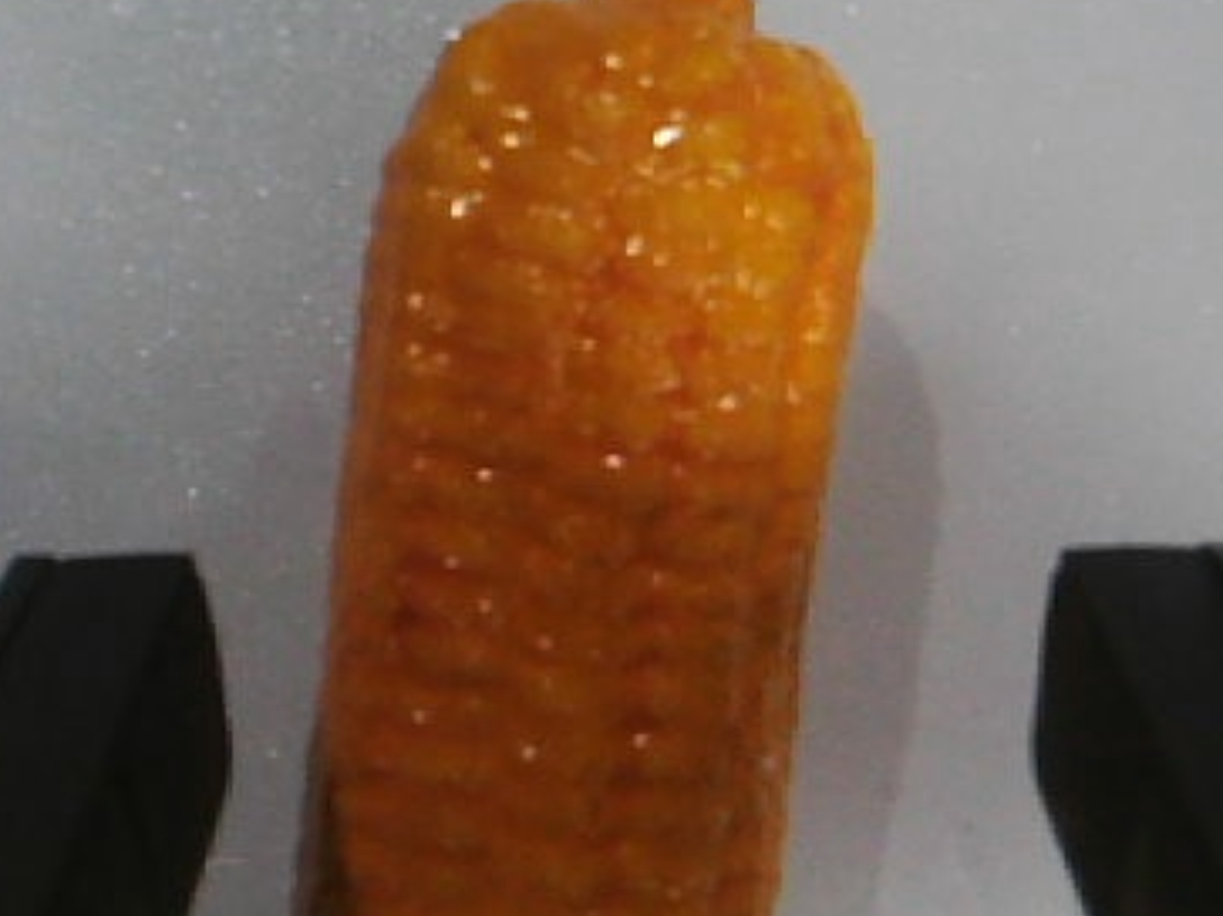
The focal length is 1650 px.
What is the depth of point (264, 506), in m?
0.172
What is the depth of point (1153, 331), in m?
0.175
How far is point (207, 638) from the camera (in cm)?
11.4
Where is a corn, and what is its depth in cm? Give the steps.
Location: (624, 180)
Edge pixels: (340, 500), (811, 563)
Size in the image = √((811 - 340)² + (563 - 500)²) = 475 px
Real size ≈ 4.0 cm
Distance = focal length × real size / size in the image = 1650 × 4.0 / 475 = 13.9 cm
